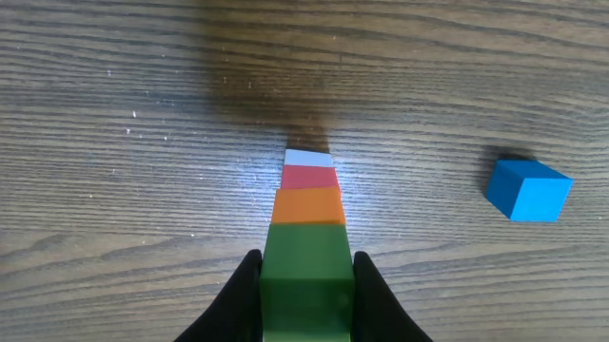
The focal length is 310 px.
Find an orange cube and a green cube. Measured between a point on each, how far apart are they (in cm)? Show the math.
Orange cube: pixel (305, 205), depth ≈ 11.4 cm
Green cube: pixel (307, 283), depth ≈ 8.2 cm
Offset in the image plane ≈ 1.7 cm
Depth offset = 11.4 − 8.2 = 3.2 cm
Distance = √(offset in the image plane² + depth offset²) = √(1.7² + 3.2²) = 3.6 cm
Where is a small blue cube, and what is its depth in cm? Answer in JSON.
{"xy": [527, 190], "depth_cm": 16.1}
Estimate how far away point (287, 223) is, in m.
0.104
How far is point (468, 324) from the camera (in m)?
0.235
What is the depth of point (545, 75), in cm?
16.4
